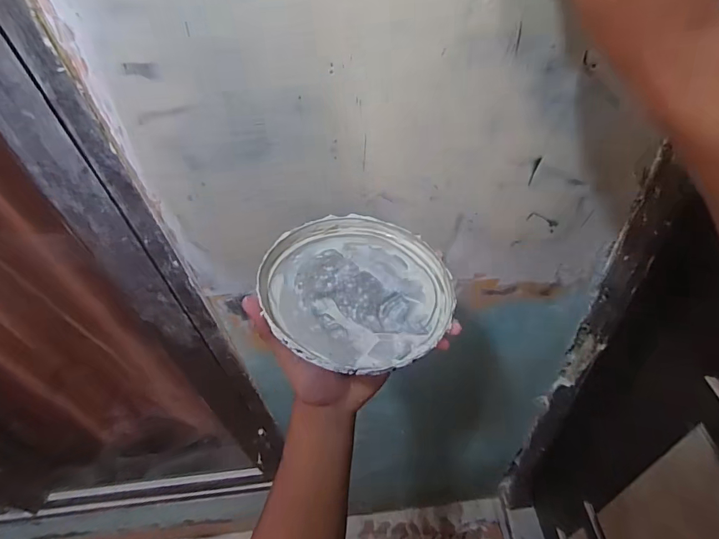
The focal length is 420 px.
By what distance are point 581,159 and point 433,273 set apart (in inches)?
9.68

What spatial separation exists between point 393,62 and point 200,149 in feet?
0.682

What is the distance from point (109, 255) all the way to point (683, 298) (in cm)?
77.5

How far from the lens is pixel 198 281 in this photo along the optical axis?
0.563m

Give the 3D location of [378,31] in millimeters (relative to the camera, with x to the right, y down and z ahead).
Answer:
(16, -207, 367)

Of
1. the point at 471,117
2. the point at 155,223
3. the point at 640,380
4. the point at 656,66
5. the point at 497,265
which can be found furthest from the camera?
the point at 640,380

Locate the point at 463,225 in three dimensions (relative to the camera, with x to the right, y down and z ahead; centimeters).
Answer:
(13.2, -5.5, 53.5)

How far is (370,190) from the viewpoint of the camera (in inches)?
19.02

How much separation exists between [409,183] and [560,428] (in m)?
0.698

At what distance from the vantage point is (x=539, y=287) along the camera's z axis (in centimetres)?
62.7

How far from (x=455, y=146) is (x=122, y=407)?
1552 mm

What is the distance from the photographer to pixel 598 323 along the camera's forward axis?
66.3 cm

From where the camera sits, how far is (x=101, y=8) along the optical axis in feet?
1.092

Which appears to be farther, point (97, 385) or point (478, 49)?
point (97, 385)

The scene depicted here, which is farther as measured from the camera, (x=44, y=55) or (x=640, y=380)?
(x=640, y=380)

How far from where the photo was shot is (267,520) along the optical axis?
37.9 cm

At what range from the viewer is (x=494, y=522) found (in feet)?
4.320

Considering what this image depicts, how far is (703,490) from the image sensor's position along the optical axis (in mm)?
606

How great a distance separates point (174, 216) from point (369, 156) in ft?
0.766

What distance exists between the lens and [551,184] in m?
0.496

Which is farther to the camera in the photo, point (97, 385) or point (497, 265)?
point (97, 385)

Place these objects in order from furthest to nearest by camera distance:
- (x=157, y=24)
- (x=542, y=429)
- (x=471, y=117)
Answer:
(x=542, y=429)
(x=471, y=117)
(x=157, y=24)

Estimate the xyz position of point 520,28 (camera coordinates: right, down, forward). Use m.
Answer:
(0.141, -0.211, 0.369)
